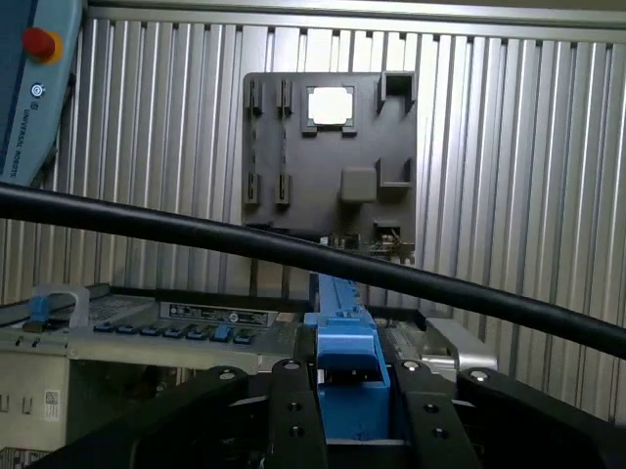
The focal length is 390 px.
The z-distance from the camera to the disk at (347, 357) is 11.3 cm.
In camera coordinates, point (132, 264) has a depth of 47.4 cm.
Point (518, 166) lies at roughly 45.3 cm from the camera.
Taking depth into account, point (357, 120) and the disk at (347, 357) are 37.9 cm apart.
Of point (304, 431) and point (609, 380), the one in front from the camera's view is point (304, 431).
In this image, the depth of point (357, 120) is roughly 44.8 cm.
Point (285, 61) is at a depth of 46.2 cm.
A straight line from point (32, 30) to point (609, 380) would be 76.9 cm long.
